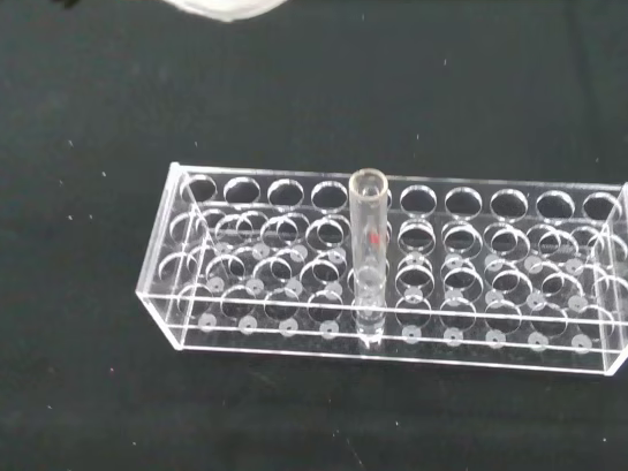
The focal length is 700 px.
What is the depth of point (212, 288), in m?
0.417
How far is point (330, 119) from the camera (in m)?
0.498
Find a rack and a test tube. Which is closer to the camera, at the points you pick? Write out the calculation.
Rack: pixel (394, 265), depth ≈ 40.6 cm
Test tube: pixel (370, 248), depth ≈ 31.9 cm
Comparison: 31.9 < 40.6
Closer: test tube
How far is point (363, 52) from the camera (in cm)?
53.2
